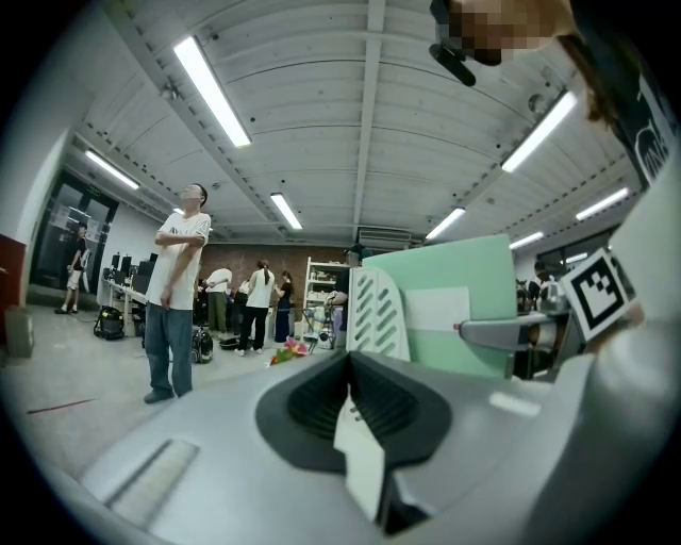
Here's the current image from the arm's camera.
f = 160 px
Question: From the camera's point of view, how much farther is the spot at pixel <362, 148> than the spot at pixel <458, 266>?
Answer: 1.36 meters

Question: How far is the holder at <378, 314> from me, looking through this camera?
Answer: 0.25 meters

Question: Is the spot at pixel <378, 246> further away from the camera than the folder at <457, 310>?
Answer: yes

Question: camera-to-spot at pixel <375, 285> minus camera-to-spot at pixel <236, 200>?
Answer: -2.51 meters

